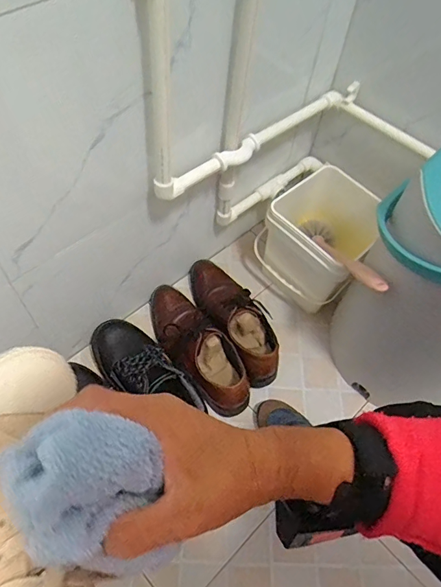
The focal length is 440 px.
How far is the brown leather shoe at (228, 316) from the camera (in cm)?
83.5
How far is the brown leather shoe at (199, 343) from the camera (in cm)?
78.9
